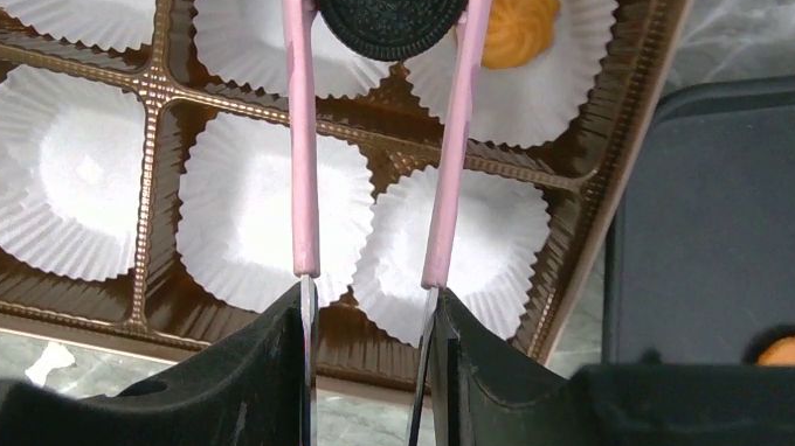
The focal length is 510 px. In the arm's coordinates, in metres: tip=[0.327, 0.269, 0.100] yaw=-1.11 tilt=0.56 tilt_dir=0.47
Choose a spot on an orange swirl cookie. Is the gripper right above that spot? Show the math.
Orange swirl cookie: at (525, 9)
Where the gripper would land: (382, 225)
Error right in the image ~ 0.054 m
Error up in the image ~ 0.085 m
Image right, in the arm's axes = (cos(yaw), sin(yaw)) = (cos(-1.11), sin(-1.11)) = (0.445, -0.896)
Image up, in the arm's axes = (-sin(yaw), cos(yaw)) = (0.896, 0.445)
Move = error right * image right + error up * image up = 0.054 * (0.445, -0.896) + 0.085 * (0.896, 0.445) = (0.100, -0.011) m
Target = tip + move = (0.327, 0.269) + (0.100, -0.011) = (0.427, 0.258) m
Distance to move = sqrt(0.100**2 + (-0.011)**2) = 0.101 m
Lined up (within 0.02 m)? 0.101 >= 0.02, so no
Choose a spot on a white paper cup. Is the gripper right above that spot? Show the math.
White paper cup: at (49, 141)
Where the gripper would land: (382, 225)
Error right in the image ~ -0.143 m
Error up in the image ~ 0.034 m
Image right, in the arm's axes = (cos(yaw), sin(yaw)) = (cos(-1.11), sin(-1.11)) = (0.445, -0.896)
Image up, in the arm's axes = (-sin(yaw), cos(yaw)) = (0.896, 0.445)
Move = error right * image right + error up * image up = -0.143 * (0.445, -0.896) + 0.034 * (0.896, 0.445) = (-0.033, 0.143) m
Target = tip + move = (0.327, 0.269) + (-0.033, 0.143) = (0.294, 0.412) m
Distance to move = sqrt((-0.033)**2 + 0.143**2) = 0.147 m
Lined up (within 0.02 m)? 0.147 >= 0.02, so no
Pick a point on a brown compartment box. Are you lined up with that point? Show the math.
Brown compartment box: at (146, 313)
Where the gripper would land: (382, 225)
Error right in the image ~ -0.091 m
Error up in the image ~ -0.026 m
Image right, in the arm's axes = (cos(yaw), sin(yaw)) = (cos(-1.11), sin(-1.11)) = (0.445, -0.896)
Image up, in the arm's axes = (-sin(yaw), cos(yaw)) = (0.896, 0.445)
Move = error right * image right + error up * image up = -0.091 * (0.445, -0.896) + (-0.026) * (0.896, 0.445) = (-0.064, 0.070) m
Target = tip + move = (0.327, 0.269) + (-0.064, 0.070) = (0.263, 0.339) m
Distance to move = sqrt((-0.064)**2 + 0.070**2) = 0.095 m
Lined up (within 0.02 m)? 0.095 >= 0.02, so no
